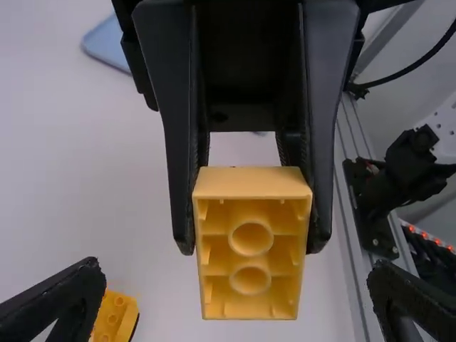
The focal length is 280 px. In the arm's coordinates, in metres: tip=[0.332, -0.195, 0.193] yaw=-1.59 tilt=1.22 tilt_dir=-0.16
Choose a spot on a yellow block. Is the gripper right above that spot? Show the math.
Yellow block: pixel (250, 246)
Where the gripper would land: (235, 274)
Error right in the image ≈ -0.003 m
Error up in the image ≈ 0.000 m
Image right, in the arm's axes = (cos(yaw), sin(yaw)) = (cos(-1.59), sin(-1.59)) = (-0.019, -1.000)
Image up, in the arm's axes = (-sin(yaw), cos(yaw)) = (1.000, -0.019)
Move = error right × image right + error up × image up = -0.003 × (-0.019, -1.000) + 0.000 × (1.000, -0.019) = (0.000, 0.003) m
Goal = tip + move = (0.332, -0.195) + (0.000, 0.003) = (0.332, -0.192) m
Distance to move = √(0.000² + 0.003²) = 0.003 m
Lined up (within 0.02 m)? 0.003 < 0.02, so yes
